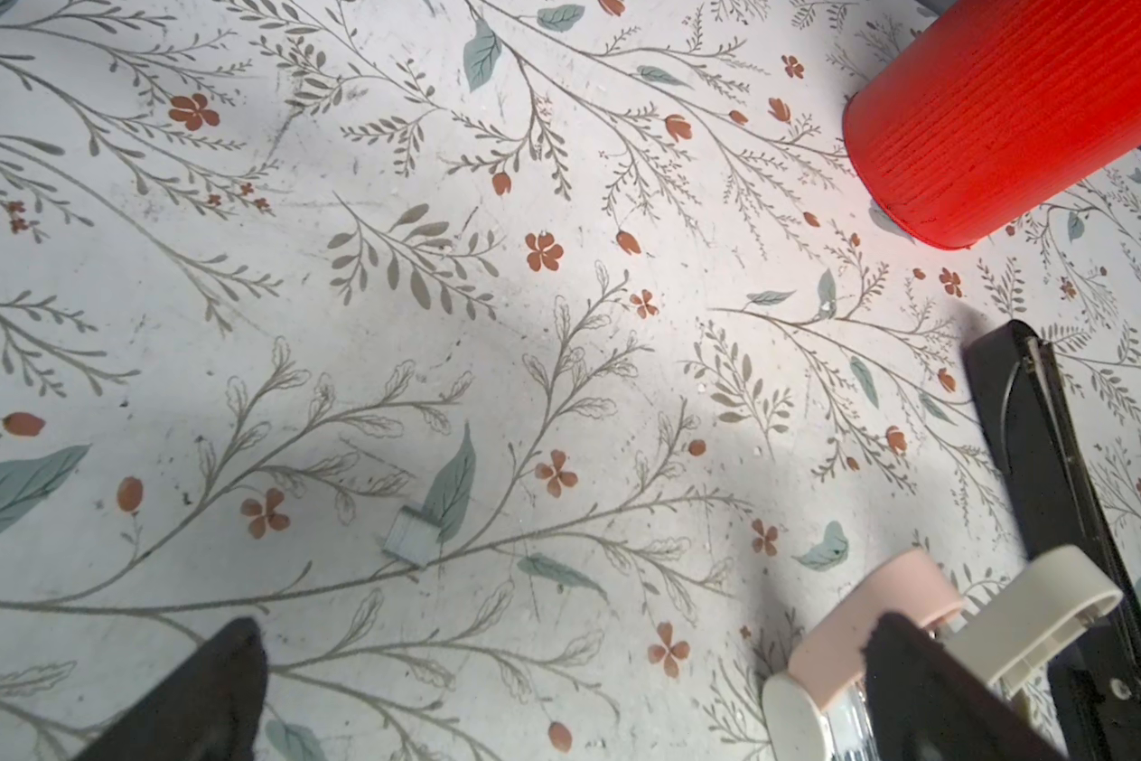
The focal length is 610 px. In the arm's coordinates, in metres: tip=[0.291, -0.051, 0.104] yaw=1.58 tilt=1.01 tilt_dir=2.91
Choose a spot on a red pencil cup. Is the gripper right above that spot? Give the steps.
Red pencil cup: at (1133, 14)
Spot straight below the gripper: (438, 657)
Gap right in the image ≈ 0.220 m
Gap up in the image ≈ 0.198 m
Image right, in the arm's axes = (cos(yaw), sin(yaw)) = (cos(1.58), sin(1.58)) = (-0.009, 1.000)
Image up, in the arm's axes = (-sin(yaw), cos(yaw)) = (-1.000, -0.009)
Move = gap right · image right + gap up · image up = 0.220 · (-0.009, 1.000) + 0.198 · (-1.000, -0.009) = (-0.200, 0.218) m
Goal = tip + move = (0.291, -0.051) + (-0.200, 0.218) = (0.091, 0.167) m
Length of the move = √((-0.200)² + 0.218²) = 0.296 m
Lined up (within 0.02 m)? 0.296 ≥ 0.02, so no
